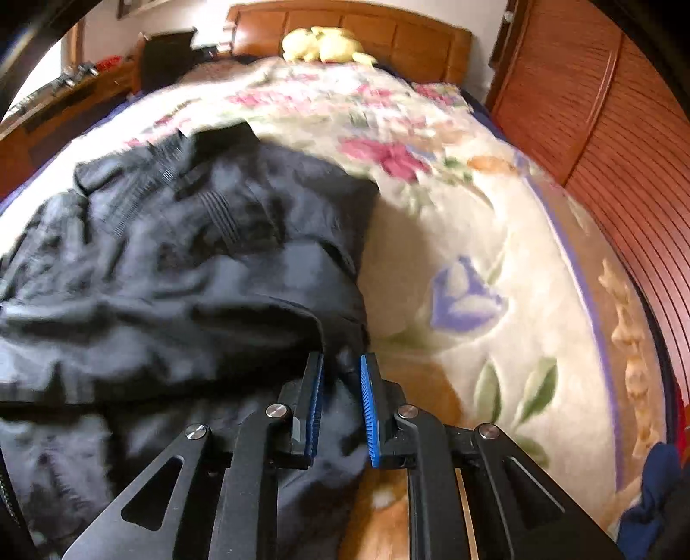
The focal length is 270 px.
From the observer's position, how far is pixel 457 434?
6.6cm

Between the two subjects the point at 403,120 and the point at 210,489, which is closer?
the point at 210,489

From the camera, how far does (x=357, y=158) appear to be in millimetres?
299

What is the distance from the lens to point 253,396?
109 mm

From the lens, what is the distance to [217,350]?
104 millimetres

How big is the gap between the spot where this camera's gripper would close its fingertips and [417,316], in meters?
0.074

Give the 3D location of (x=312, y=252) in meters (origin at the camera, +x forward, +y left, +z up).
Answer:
(0.148, 0.019, 0.022)

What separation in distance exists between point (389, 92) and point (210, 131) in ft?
2.333

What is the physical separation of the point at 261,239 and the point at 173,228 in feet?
0.221

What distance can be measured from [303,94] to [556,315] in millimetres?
736

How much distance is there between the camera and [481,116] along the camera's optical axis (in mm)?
763

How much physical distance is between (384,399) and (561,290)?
0.763ft

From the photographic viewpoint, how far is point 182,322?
0.104 meters

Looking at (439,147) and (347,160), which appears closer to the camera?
(347,160)

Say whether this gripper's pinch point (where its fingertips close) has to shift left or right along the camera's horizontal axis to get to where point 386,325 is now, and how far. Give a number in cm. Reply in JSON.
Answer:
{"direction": "right", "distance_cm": 2.6}

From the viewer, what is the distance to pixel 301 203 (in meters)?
0.176

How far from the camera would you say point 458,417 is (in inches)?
5.59

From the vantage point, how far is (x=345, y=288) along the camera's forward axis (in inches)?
5.23

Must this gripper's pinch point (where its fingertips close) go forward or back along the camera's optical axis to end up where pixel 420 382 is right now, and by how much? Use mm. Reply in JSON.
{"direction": "forward", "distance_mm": 25}

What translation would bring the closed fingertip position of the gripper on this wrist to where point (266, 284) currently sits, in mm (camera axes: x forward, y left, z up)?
(0, 41, 40)

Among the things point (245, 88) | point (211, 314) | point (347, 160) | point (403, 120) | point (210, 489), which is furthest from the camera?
point (245, 88)

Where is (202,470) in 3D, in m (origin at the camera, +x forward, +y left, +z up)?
(0.047, 0.035, -0.043)

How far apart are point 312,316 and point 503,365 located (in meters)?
0.139

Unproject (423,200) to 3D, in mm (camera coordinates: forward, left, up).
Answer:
(262, -82, 97)

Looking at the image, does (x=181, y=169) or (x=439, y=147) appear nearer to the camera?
(x=181, y=169)

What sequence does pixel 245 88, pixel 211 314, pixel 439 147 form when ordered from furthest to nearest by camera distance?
pixel 245 88
pixel 439 147
pixel 211 314

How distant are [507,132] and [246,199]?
111.9 centimetres
